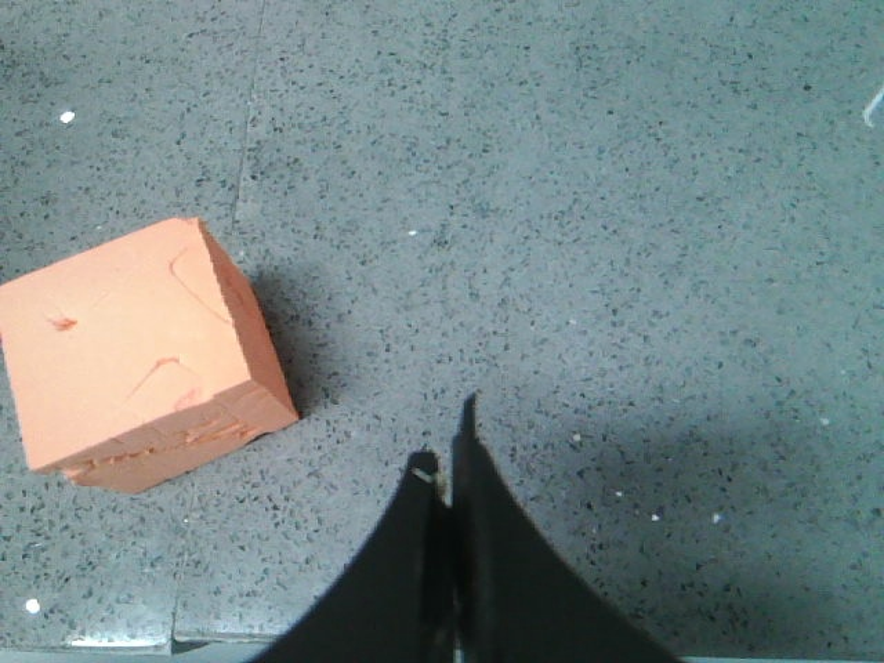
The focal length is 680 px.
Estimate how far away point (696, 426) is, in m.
0.24
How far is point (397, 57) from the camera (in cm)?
30.5
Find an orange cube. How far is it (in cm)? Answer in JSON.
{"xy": [145, 373], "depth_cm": 19.4}
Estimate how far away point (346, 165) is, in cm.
28.6
